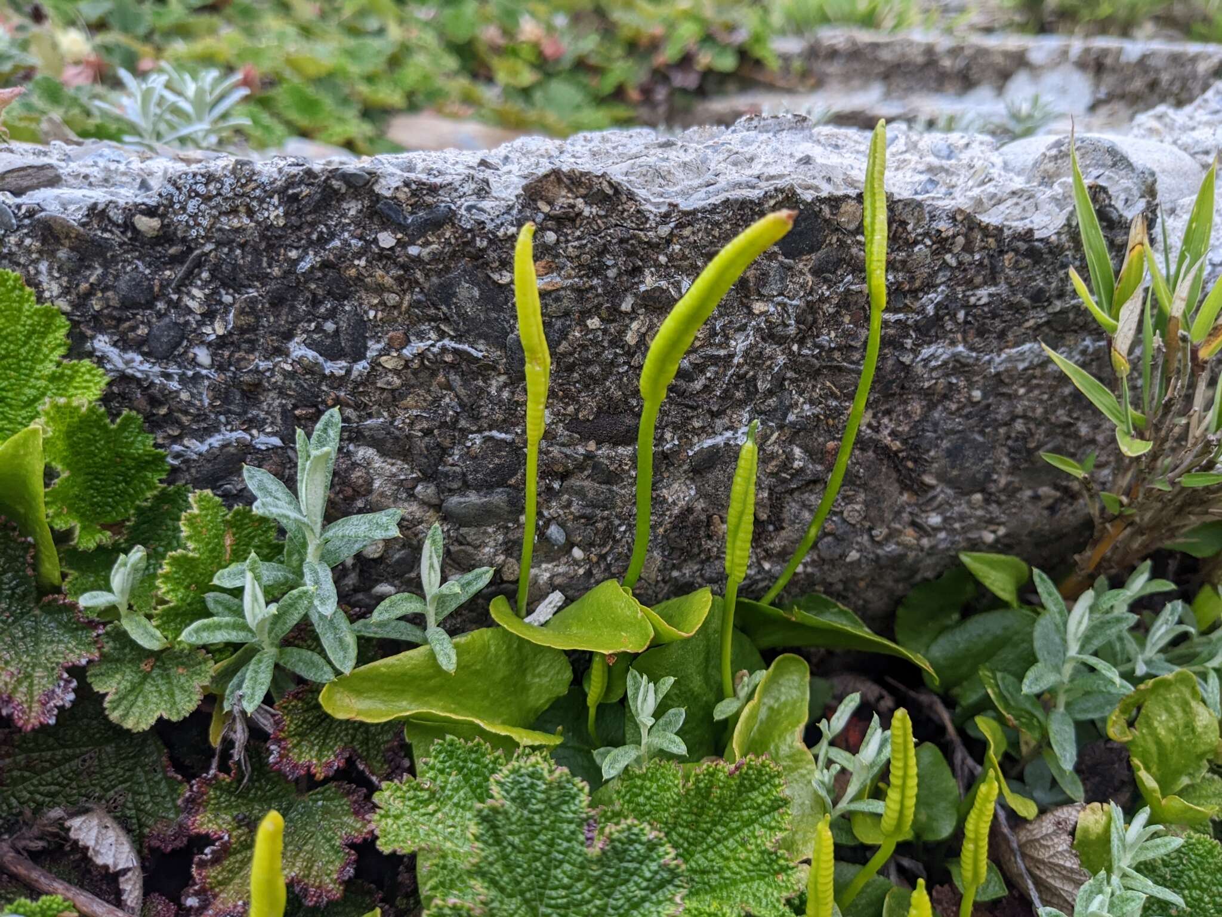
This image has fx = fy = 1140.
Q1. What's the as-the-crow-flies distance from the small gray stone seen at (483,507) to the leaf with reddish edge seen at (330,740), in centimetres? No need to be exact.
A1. 5 centimetres

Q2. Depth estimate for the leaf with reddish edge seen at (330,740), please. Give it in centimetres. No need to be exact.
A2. 19 centimetres

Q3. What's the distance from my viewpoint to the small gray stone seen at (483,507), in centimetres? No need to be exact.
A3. 20 centimetres

